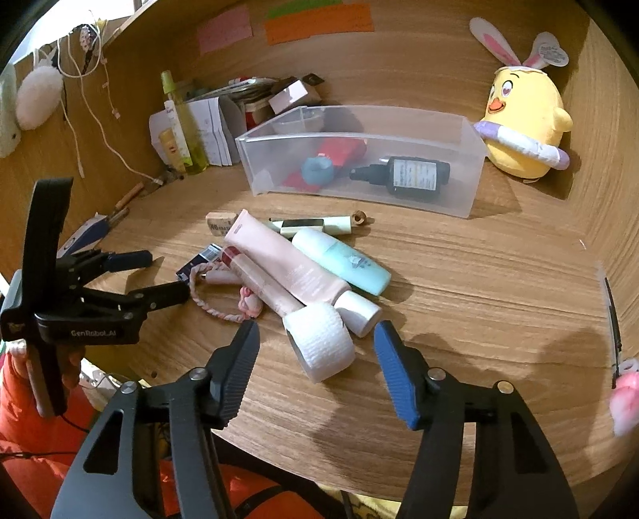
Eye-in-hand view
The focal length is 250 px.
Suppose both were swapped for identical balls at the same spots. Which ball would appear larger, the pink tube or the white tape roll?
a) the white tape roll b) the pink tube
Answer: a)
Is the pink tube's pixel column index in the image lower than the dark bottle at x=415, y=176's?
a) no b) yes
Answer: b)
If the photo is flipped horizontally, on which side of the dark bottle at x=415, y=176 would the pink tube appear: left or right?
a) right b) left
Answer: a)
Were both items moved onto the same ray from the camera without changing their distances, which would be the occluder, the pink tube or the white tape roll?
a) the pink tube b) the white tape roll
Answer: b)
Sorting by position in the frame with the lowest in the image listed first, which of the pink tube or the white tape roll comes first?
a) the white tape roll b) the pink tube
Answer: a)
